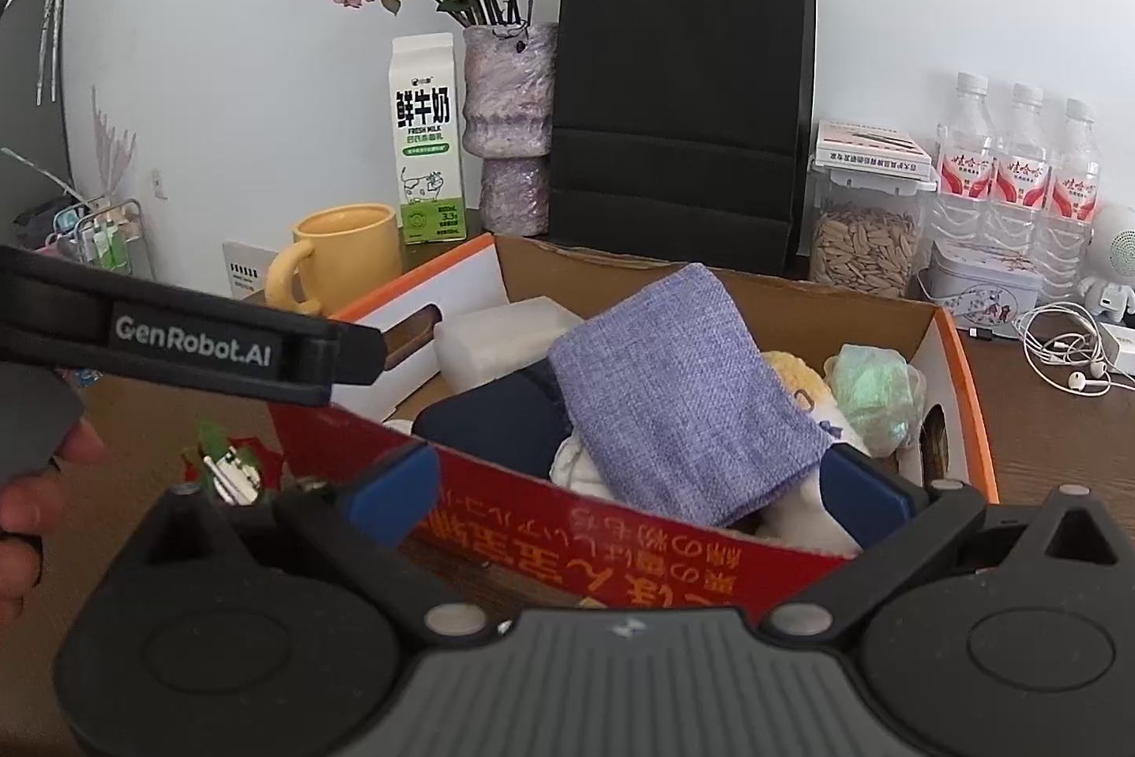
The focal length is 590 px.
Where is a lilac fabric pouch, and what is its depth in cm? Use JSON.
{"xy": [689, 427], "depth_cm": 25.0}
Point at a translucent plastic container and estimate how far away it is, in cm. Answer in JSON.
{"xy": [869, 217], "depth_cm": 49.6}
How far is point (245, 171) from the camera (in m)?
1.014
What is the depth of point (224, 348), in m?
0.099
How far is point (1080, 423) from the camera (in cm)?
33.3
